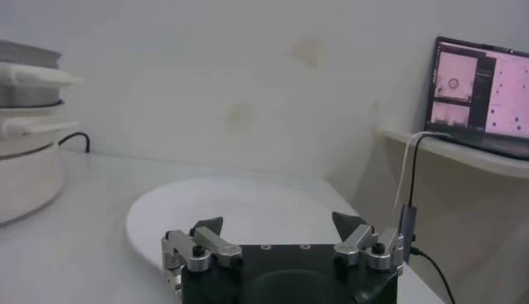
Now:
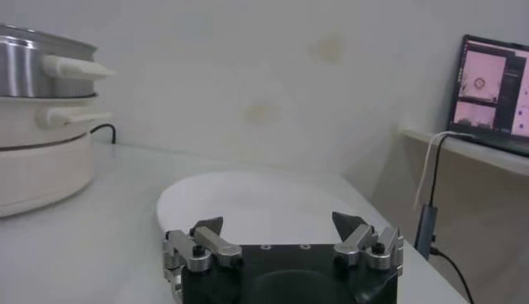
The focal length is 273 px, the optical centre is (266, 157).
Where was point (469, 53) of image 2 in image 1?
[442, 54]
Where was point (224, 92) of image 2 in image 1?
[202, 98]
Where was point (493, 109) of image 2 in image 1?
[468, 108]
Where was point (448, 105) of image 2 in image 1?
[424, 105]
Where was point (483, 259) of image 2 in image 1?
[463, 256]
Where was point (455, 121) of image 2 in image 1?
[432, 121]
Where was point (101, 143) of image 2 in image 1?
[72, 153]
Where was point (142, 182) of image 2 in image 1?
[116, 192]
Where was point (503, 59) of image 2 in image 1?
[475, 59]
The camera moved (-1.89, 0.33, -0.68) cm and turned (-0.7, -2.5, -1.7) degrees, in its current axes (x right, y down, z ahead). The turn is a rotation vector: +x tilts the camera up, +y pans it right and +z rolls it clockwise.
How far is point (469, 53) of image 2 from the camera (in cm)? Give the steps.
Same point in image 1: (442, 54)
Lens distortion: small
Corrected for the turn = (442, 54) rotated by (0.7, 2.5, 1.7) degrees = (463, 53)
Disparity in x = 463 - 469 = -6 px, too small to triangulate
Estimated depth ≈ 71.1 cm
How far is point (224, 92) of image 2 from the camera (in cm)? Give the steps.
Same point in image 1: (202, 98)
Lens distortion: small
Corrected for the turn = (202, 98) rotated by (0.7, 2.5, 1.7) degrees = (216, 93)
Disparity in x = 216 - 224 = -8 px, too small to triangulate
Estimated depth ≈ 68.5 cm
